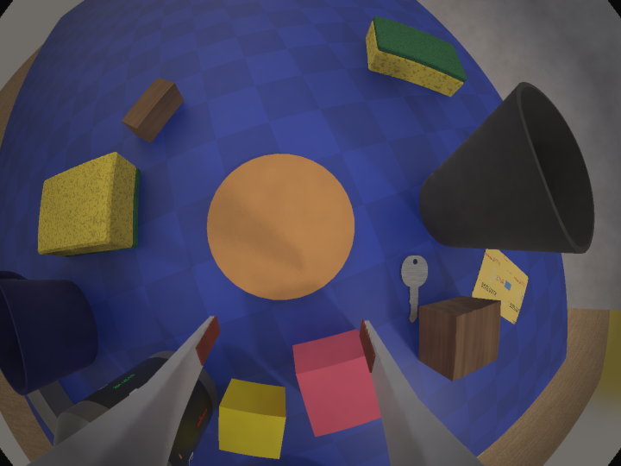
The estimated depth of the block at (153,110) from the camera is 133mm.
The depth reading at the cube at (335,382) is 101mm.
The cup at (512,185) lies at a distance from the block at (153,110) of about 225mm.
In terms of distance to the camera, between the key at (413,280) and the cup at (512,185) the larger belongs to the key.
